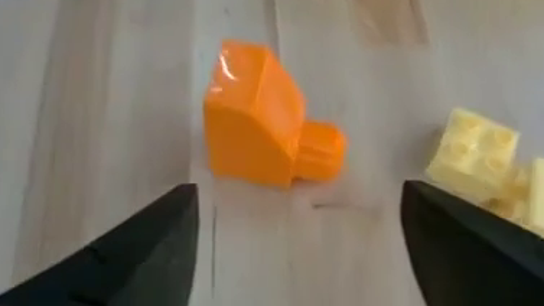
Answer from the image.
Along the gripper's pointing direction, the pale yellow block @ column 472, row 162 lies ahead of the fingertips by 9.4 cm.
For the fingertips to be even with the orange block @ column 273, row 147, the arm must advance 7.7 cm.
The arm's lateral step to align the jaws with the orange block @ column 273, row 147 is 0.8 cm left.
The lateral shift required before the jaws line up with the pale yellow block @ column 472, row 162 is 8.1 cm right.
